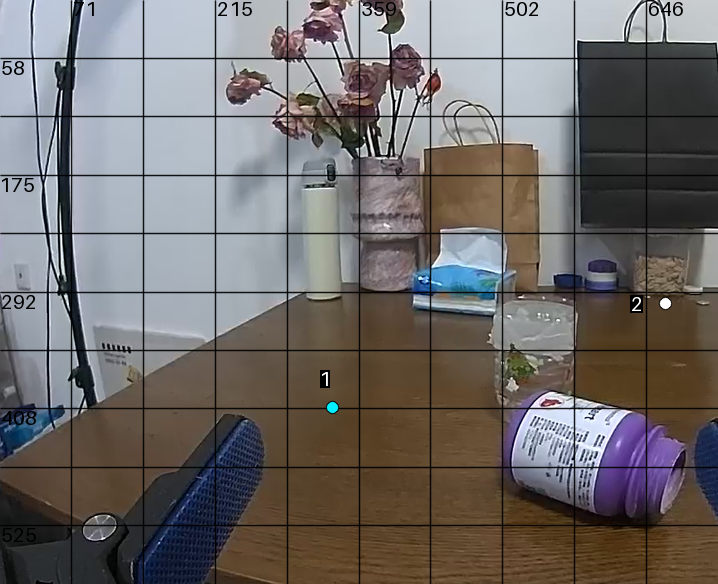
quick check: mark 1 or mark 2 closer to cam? mark 1
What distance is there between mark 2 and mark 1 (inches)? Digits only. 23.1
